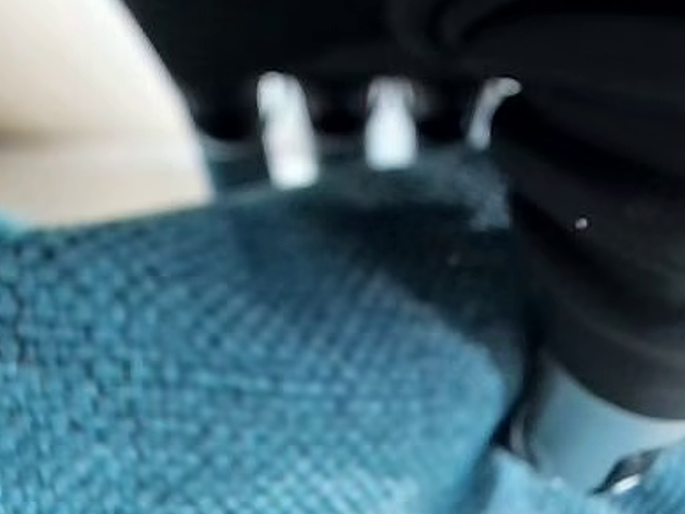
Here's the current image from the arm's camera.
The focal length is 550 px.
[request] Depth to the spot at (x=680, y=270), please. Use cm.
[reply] About 5.8 centimeters from the camera.
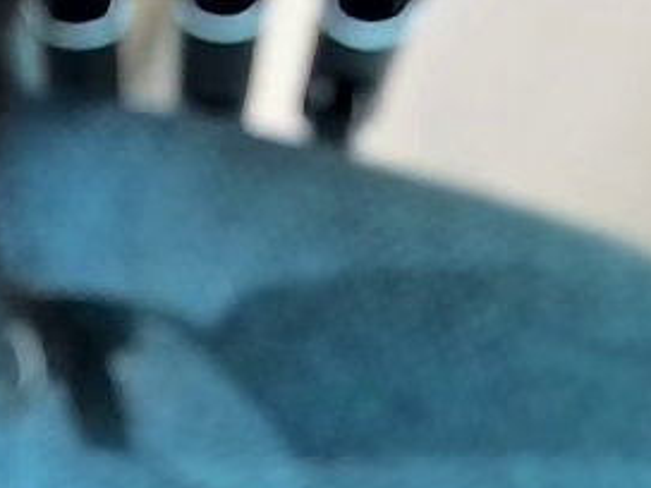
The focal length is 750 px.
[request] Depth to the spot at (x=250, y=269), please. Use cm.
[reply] About 10.8 centimeters from the camera.
